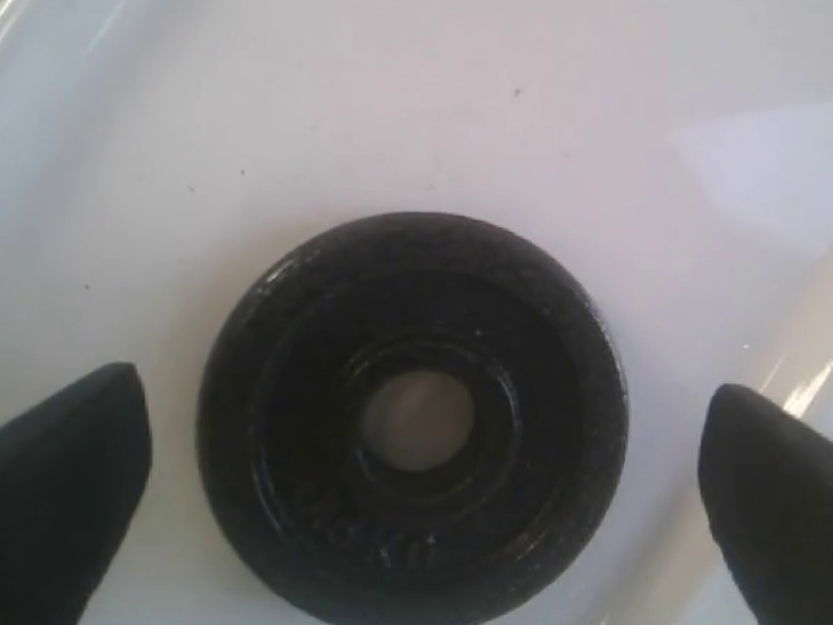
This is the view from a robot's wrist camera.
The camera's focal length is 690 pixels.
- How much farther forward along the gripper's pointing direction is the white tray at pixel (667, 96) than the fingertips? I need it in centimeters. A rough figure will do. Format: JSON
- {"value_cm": 6}
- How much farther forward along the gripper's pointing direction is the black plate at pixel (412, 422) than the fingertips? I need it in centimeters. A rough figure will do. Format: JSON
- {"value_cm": 3}
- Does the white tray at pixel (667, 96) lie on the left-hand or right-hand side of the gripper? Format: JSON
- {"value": "right"}
